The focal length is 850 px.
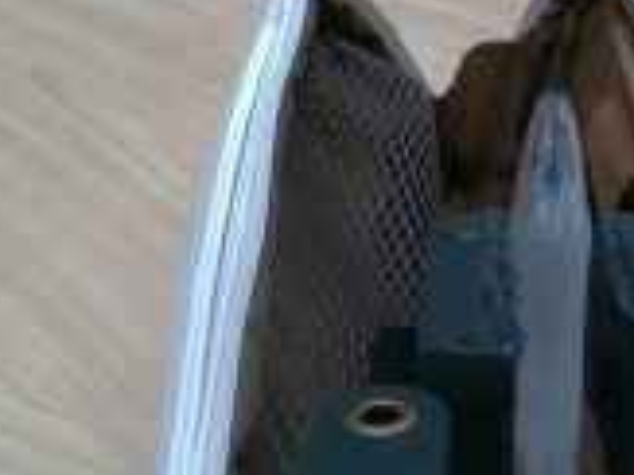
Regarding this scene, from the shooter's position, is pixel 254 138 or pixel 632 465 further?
pixel 254 138

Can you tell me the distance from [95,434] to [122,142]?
0.13m

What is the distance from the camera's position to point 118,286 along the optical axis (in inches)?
11.60

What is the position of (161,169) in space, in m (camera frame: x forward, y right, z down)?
(0.330, -0.056, -0.025)

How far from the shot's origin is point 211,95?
13.99 inches

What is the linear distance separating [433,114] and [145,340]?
0.375ft

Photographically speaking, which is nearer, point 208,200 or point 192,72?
point 208,200

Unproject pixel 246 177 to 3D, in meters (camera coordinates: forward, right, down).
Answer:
(0.150, -0.011, -0.010)

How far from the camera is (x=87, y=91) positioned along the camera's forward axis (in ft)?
1.22

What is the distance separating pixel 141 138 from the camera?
1.134 feet

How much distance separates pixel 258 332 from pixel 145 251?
18.8 cm

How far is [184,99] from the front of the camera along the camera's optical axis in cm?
35.7

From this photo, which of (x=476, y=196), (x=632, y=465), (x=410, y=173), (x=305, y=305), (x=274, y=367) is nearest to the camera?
(x=632, y=465)

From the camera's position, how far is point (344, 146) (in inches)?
8.20

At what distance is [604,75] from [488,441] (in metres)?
0.13

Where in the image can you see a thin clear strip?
[546,235]

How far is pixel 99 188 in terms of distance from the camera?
329 millimetres

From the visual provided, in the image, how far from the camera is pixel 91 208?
1.061ft
